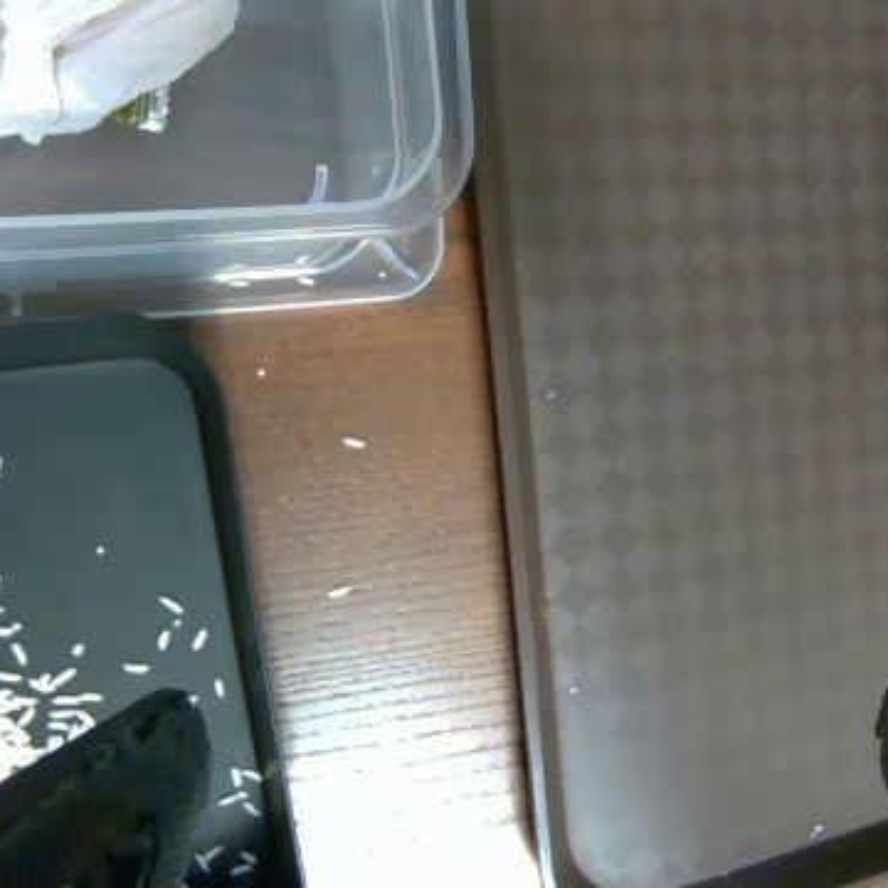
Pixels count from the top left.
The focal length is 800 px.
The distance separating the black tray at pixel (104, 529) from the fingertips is 7.2 in.
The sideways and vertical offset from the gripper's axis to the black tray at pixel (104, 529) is 4.9 in to the left and 2.0 in down.
